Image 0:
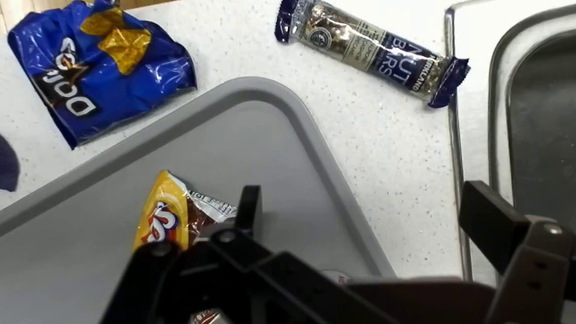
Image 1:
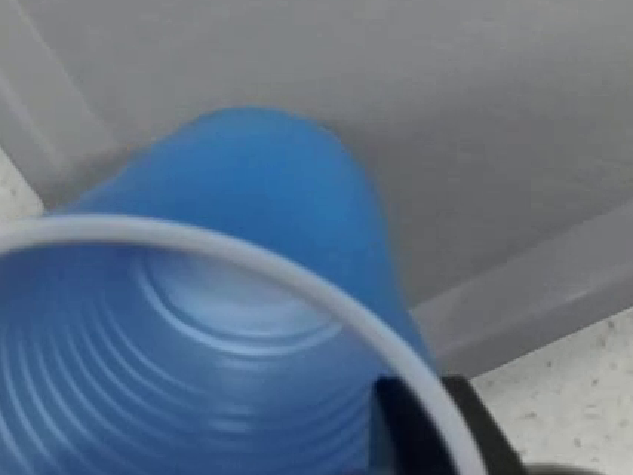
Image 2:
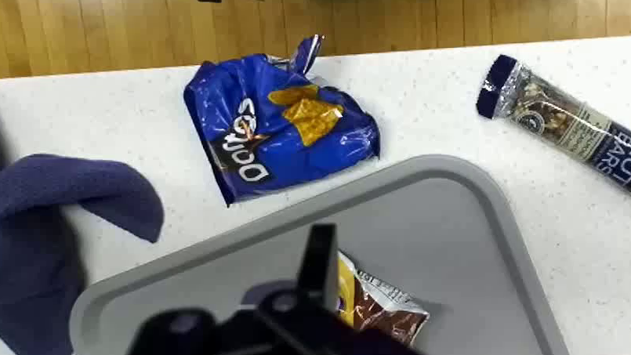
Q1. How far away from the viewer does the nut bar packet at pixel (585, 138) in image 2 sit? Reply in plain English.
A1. That's 37.3 centimeters.

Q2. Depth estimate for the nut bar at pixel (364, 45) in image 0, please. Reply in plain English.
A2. Approximately 29.5 centimeters.

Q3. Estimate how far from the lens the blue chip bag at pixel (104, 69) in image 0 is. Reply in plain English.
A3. That's 29.1 centimeters.

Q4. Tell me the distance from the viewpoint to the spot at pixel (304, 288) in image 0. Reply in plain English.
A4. Somewhere near 8.4 centimeters.

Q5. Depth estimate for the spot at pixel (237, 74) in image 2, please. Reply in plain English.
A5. About 42.4 centimeters.

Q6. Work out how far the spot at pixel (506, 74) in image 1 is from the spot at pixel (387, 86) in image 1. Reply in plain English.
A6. Somewhere around 2.9 centimeters.

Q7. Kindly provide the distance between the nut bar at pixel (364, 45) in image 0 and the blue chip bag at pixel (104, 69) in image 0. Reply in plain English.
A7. Looks like 20.6 centimeters.

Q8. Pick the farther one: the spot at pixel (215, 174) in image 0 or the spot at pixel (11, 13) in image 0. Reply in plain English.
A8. I'd go with the spot at pixel (11, 13) in image 0.

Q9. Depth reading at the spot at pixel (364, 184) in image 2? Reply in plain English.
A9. Close to 43.2 centimeters.

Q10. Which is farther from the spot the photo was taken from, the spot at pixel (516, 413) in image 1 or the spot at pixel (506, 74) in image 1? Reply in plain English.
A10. That's the spot at pixel (516, 413) in image 1.

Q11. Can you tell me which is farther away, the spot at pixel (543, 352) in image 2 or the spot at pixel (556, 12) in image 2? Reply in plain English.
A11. The spot at pixel (556, 12) in image 2 is the more distant one.

